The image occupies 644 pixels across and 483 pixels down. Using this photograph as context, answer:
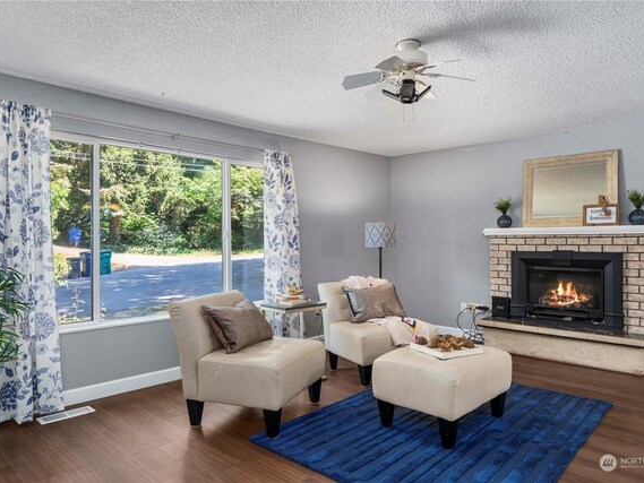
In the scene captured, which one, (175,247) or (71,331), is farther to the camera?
(175,247)

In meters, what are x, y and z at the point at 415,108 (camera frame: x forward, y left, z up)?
(4.17, -0.86, 1.22)

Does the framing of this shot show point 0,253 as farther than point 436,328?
No

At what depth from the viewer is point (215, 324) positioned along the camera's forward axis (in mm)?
3274

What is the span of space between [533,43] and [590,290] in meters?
3.12

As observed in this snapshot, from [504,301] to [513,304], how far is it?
0.43 feet

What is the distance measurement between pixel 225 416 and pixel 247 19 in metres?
2.64

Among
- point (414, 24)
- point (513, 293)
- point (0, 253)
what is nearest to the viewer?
point (414, 24)

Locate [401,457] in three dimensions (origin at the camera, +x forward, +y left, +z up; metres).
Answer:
(2.67, -0.46, -1.27)

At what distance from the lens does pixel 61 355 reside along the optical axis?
3.56m

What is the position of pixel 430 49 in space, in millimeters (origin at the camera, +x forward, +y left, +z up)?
(2895, -691, 1223)

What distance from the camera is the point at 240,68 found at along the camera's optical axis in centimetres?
319

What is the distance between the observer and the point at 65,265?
3.71 m

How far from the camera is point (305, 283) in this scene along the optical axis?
5449mm

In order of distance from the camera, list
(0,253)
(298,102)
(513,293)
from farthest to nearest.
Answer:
(513,293) > (298,102) > (0,253)

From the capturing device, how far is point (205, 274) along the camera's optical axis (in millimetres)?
4631

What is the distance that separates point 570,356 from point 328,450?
10.2ft

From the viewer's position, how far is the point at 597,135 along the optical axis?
484 centimetres

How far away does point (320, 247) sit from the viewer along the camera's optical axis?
568 centimetres

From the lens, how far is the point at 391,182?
6.71 m

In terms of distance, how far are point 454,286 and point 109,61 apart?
467 cm

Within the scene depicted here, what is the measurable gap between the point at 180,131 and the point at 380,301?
8.37 ft

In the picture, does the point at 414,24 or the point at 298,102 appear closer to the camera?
the point at 414,24
